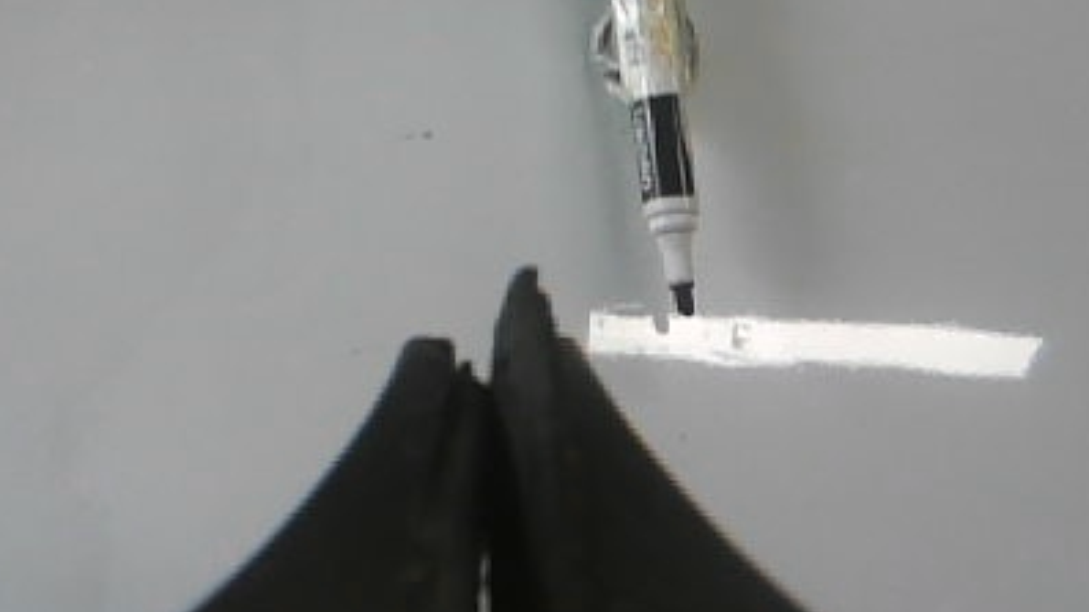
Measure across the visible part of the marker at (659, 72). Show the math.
Physical size: about 2.0 cm
Endpoints: (620, 75), (691, 70)
Size in pixels = sqrt((691 - 620)^2 + (75 - 70)^2) = 71 px
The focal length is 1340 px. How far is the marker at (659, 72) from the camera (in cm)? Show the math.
Depth = focal length * physical size / size in pixels = 1340 * 2.0 / 71 = 37.7 cm
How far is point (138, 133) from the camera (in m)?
0.385
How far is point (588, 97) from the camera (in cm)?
38.8
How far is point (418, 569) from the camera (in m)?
0.081
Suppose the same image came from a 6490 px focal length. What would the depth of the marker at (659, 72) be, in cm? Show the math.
Depth = focal length * physical size / size in pixels = 6490 * 2.0 / 71 = 182.8 cm
